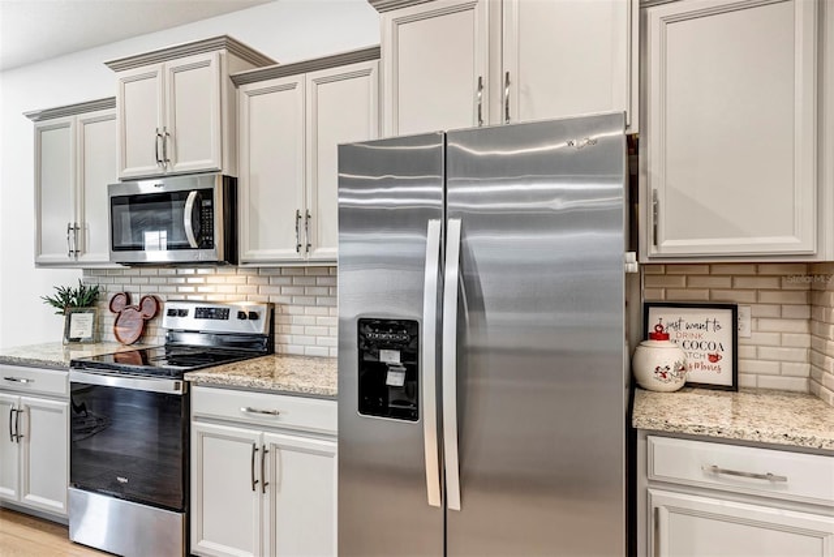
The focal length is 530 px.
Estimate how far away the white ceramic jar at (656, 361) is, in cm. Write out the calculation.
Endpoints: (659, 322), (659, 392)
True size: about 26.3 cm
Apparent size = 392 - 322 = 70 px
Depth = focal length * true size / apparent size = 530 * 26.3 / 70 = 199.1 cm
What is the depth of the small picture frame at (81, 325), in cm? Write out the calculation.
Endpoints: (64, 325), (99, 325)
True size: about 22.7 cm
Apparent size = 99 - 64 = 35 px
Depth = focal length * true size / apparent size = 530 * 22.7 / 35 = 343.7 cm
